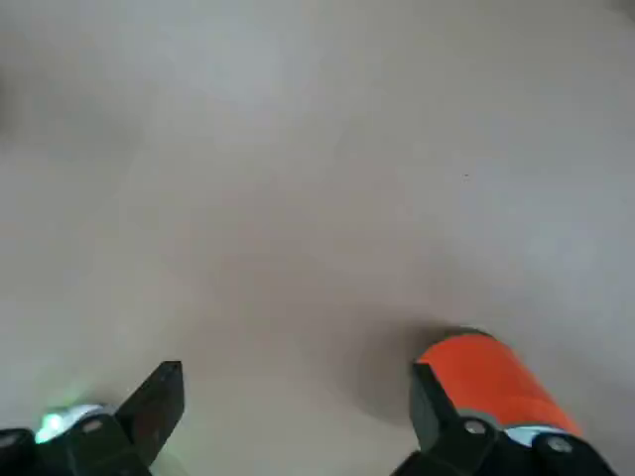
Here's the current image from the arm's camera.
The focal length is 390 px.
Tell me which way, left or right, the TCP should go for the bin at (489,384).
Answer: right
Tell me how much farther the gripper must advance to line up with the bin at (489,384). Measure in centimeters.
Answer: 30.1 cm
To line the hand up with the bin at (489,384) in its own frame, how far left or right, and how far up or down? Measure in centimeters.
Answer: right: 21.3 cm / down: 16.2 cm
